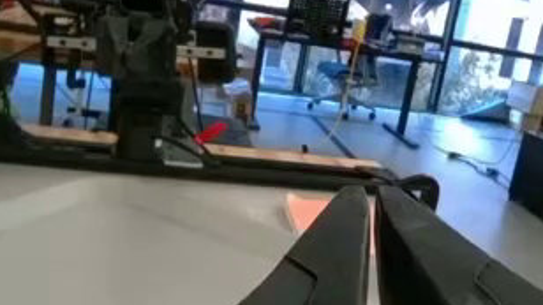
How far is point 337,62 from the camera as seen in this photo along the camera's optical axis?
4.793 m

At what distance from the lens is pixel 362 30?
4390mm

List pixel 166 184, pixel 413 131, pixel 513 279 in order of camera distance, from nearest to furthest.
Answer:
pixel 513 279 < pixel 166 184 < pixel 413 131

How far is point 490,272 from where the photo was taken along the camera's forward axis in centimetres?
7.0

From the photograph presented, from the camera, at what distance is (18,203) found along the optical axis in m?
0.593

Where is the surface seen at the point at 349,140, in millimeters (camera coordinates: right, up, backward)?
(589, 94, -4244)

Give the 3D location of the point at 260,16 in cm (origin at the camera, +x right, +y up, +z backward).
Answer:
(-8.4, 109.1, -459.8)

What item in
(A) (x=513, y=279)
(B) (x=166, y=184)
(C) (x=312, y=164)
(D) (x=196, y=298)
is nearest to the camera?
(A) (x=513, y=279)

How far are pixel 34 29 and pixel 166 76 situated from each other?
1.299 metres

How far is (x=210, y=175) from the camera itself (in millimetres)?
767

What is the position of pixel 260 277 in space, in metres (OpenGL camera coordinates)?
(-0.009, -0.113, -0.534)

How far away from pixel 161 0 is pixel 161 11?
0.010m

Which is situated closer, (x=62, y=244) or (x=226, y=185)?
(x=62, y=244)

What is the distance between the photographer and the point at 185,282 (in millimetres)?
507

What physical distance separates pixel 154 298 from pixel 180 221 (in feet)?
0.504

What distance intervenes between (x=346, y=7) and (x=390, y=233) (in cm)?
439.7

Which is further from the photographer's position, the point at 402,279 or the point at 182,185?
the point at 182,185

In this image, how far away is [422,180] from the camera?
32.05 inches

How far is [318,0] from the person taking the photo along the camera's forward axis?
13.971 ft

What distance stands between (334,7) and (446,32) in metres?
1.264

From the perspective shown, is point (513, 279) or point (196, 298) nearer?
point (513, 279)

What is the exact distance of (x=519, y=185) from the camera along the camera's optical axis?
138.93 inches

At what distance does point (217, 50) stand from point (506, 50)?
4.968m
